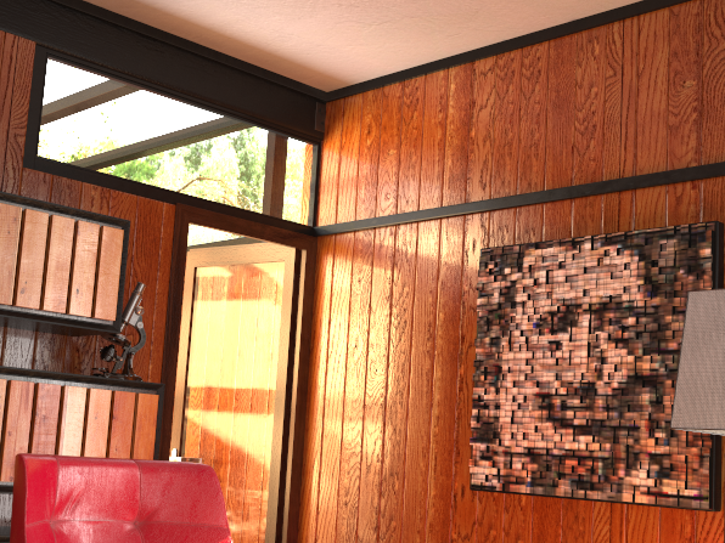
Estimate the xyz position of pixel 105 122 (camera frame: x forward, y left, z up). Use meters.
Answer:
(4.00, 0.96, 0.56)

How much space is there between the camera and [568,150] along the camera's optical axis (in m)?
3.82

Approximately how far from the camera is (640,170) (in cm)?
361

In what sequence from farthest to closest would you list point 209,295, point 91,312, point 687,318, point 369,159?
point 209,295, point 369,159, point 91,312, point 687,318

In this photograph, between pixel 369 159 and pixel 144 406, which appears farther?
pixel 369 159

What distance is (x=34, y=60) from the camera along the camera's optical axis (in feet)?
12.4

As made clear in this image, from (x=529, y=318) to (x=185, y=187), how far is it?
1.45 metres

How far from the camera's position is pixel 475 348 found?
13.0 ft

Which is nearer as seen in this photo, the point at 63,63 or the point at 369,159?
the point at 63,63

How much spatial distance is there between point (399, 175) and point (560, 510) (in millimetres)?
1512

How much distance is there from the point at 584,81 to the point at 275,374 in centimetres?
179

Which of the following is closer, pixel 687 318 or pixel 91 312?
pixel 687 318

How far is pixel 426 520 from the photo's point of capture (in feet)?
13.1

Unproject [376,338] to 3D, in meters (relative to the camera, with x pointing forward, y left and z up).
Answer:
(4.33, -0.06, -0.27)

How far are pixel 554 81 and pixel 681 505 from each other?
5.11 ft

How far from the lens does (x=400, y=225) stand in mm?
4341

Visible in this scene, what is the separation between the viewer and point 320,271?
4.63 m

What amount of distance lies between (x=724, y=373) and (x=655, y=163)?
162 centimetres

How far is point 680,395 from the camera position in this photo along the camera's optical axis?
6.98ft

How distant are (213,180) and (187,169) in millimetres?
131

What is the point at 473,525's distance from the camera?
384 centimetres

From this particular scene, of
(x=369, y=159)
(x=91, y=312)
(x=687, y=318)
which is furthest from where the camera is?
(x=369, y=159)

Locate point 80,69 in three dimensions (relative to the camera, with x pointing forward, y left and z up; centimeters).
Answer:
(394, 103, 74)
